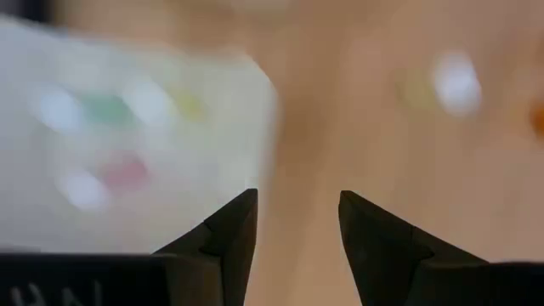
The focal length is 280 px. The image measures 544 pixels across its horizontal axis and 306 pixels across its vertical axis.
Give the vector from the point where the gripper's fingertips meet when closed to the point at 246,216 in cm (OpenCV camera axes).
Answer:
(-1.8, -0.1, -2.8)

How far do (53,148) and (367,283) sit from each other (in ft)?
0.90

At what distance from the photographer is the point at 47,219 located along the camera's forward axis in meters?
0.25

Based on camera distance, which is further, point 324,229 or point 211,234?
point 324,229

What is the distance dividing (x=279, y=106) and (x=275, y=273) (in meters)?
0.16

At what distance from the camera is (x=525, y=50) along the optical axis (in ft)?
0.75

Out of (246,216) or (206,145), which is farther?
(206,145)

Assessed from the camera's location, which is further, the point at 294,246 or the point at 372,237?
the point at 294,246

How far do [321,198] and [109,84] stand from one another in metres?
0.21

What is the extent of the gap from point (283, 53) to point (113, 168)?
7.00 inches

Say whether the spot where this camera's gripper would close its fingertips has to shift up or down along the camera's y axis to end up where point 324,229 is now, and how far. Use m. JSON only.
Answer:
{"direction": "down", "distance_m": 0.049}

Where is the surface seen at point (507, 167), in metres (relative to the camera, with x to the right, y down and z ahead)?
(0.209, 0.011, 0.244)

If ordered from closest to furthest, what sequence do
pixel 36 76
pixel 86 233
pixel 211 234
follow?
pixel 211 234
pixel 36 76
pixel 86 233

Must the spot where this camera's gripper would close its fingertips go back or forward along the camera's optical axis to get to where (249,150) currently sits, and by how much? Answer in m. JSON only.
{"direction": "forward", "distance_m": 0.131}

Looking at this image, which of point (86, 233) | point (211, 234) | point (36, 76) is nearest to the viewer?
point (211, 234)

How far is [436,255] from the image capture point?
0.06 m

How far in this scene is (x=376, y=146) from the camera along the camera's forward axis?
24.1cm

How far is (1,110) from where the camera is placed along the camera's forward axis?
20.3 centimetres

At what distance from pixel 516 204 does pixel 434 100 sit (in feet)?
0.41

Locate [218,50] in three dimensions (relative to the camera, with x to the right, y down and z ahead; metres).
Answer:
(-0.046, -0.087, 0.227)

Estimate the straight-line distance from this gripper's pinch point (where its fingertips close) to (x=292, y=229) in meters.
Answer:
0.15

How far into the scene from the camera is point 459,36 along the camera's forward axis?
226mm

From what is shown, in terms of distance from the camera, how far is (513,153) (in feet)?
0.79

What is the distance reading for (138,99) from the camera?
0.23m

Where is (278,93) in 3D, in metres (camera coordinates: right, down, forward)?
(0.003, -0.053, 0.234)

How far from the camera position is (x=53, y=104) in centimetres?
23.2

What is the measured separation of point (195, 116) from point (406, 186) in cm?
19.7
